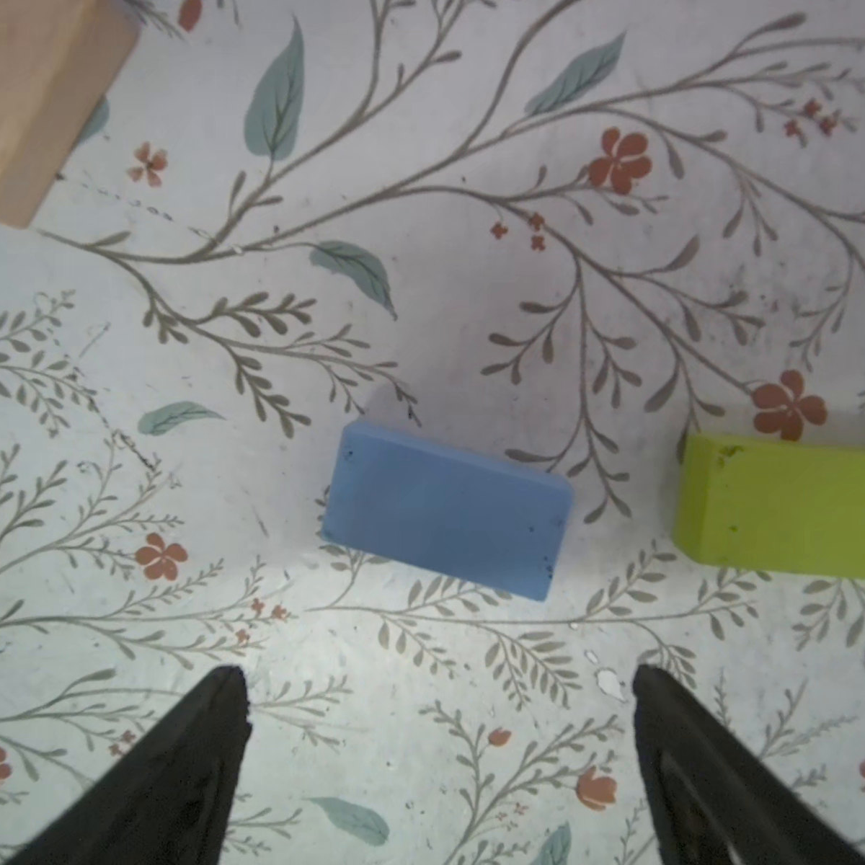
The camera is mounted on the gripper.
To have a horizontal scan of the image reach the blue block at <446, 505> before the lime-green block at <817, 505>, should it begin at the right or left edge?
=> left
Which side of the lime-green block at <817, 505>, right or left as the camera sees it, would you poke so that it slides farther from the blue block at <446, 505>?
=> left
